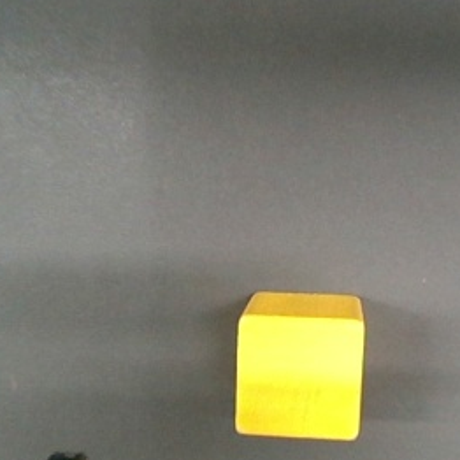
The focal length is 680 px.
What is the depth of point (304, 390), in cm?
26.8
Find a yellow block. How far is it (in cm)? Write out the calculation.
Location: (301, 343)
Edge pixels: (238, 362), (363, 368)
Apparent span = √((363 − 238)² + (368 − 362)²) = 125 px
True span ≈ 4.9 cm
Distance from the camera = focal length × true span / apparent span = 680 × 4.9 / 125 = 26.7 cm
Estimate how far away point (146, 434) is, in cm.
32.6
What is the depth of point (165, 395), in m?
0.323
